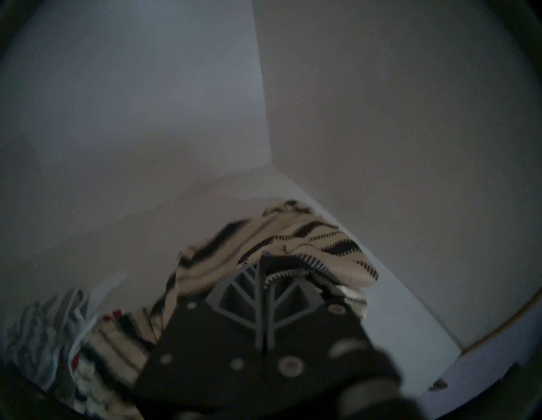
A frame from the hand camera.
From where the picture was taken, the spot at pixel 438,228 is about 187 mm away.
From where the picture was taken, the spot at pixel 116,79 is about 301 mm away.
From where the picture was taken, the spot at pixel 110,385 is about 145 mm away.
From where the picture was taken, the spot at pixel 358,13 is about 168 mm away.
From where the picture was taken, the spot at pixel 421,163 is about 183 mm away.
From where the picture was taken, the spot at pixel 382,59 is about 174 mm away.
